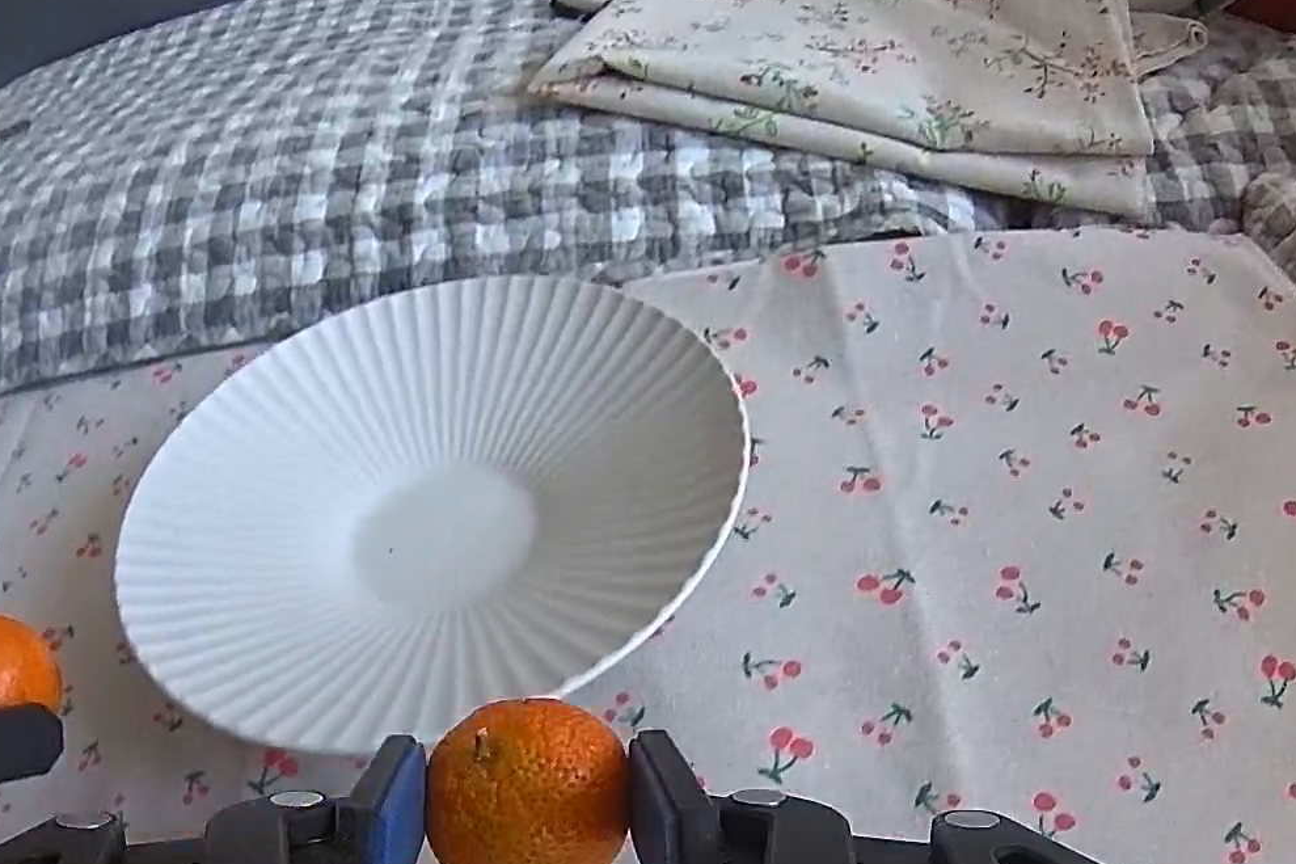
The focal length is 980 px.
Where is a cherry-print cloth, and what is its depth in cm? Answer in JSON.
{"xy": [1085, 546], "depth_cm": 27.9}
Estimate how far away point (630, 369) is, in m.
0.343
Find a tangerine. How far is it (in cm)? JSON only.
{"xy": [531, 776], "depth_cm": 12.8}
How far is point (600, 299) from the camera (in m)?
0.363
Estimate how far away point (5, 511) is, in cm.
42.1
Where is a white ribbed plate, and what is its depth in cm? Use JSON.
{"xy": [444, 505], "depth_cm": 35.3}
